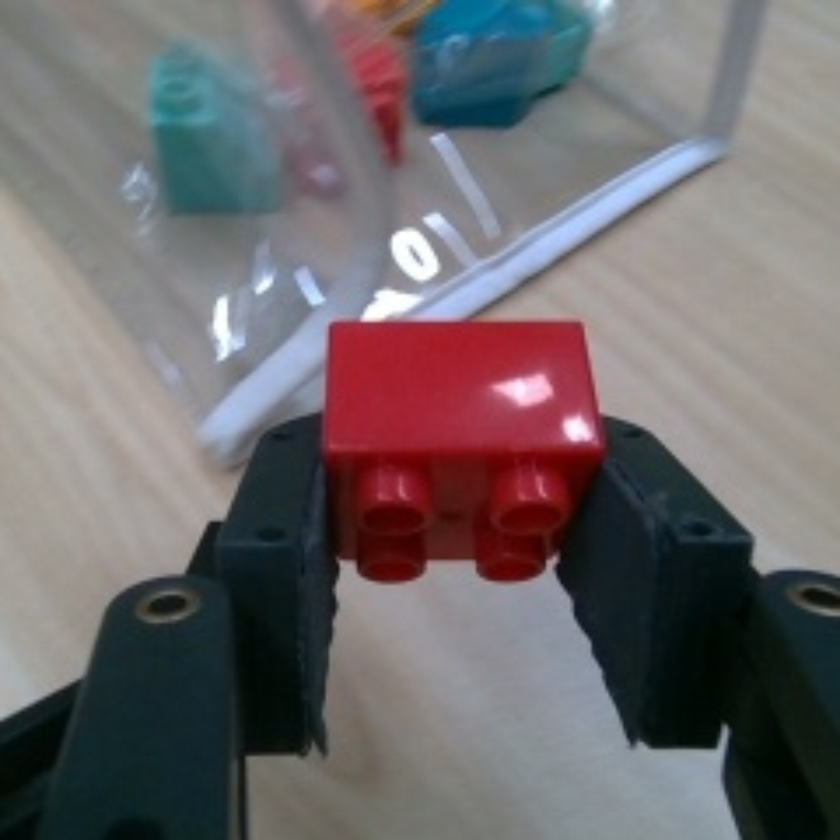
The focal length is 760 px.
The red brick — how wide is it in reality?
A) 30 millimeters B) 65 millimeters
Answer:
A
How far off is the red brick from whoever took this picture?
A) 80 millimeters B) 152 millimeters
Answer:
A
